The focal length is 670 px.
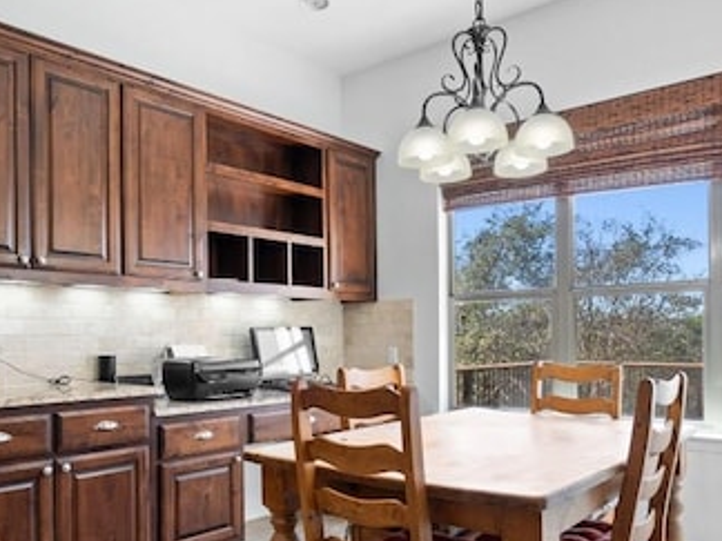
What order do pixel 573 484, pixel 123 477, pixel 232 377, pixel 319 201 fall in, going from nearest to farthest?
pixel 573 484 < pixel 123 477 < pixel 232 377 < pixel 319 201

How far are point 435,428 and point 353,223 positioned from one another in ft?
7.33

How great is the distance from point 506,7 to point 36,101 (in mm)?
2655

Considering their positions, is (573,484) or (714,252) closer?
(573,484)

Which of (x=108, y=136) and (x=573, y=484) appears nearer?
(x=573, y=484)

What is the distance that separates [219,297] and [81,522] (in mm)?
1680

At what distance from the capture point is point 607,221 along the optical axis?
155 inches

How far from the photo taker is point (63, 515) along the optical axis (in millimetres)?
2613

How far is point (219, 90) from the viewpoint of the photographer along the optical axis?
4223 millimetres

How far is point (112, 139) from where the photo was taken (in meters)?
3.25

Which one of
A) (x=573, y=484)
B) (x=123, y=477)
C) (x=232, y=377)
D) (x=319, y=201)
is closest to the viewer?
(x=573, y=484)

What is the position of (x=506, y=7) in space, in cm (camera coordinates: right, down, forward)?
(85, -151, 412)

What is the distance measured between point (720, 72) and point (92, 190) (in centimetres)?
309

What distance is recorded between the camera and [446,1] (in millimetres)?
4014

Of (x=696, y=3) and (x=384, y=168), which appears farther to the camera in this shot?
(x=384, y=168)

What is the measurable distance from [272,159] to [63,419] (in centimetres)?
239

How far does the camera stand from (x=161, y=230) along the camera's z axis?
11.2 feet

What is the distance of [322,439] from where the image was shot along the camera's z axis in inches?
71.4

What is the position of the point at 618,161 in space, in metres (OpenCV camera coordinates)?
(1.39, -0.58, 3.75)

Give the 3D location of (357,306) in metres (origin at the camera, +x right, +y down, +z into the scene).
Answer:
(-0.03, 0.27, 4.86)

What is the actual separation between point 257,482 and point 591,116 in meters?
2.89

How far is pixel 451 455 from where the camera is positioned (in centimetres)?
204

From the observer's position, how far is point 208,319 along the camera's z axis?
4.00 metres
